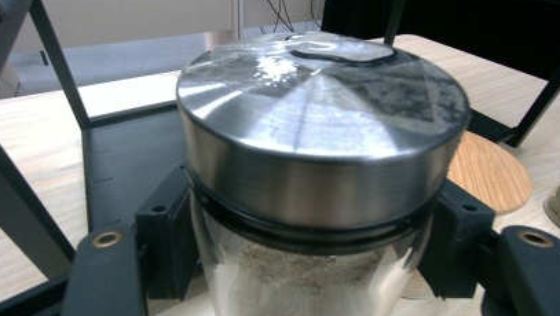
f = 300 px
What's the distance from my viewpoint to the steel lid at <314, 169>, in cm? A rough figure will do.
The depth is 4 cm.

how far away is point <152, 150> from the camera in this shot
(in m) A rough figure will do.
Roughly 0.26 m.

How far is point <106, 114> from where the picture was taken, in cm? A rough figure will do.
Approximately 29 cm.

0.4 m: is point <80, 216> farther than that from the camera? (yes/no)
No.

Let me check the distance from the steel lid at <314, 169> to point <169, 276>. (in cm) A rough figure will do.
About 5 cm.

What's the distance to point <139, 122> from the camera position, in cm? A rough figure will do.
Roughly 30 cm.

